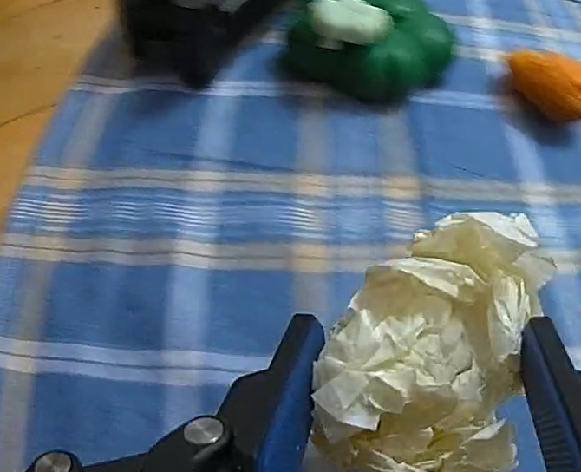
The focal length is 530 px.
camera to point (421, 390) distance pls
1: 16.4 centimeters 2: 10.3 centimeters
2
ok so point (118, 299) and point (478, 376), which one is further away from the camera in this shot
1: point (118, 299) 2: point (478, 376)
1
What's the distance to point (497, 378) from the camera position?
1: 10.7 centimeters 2: 33.1 centimeters 3: 18.8 centimeters
1
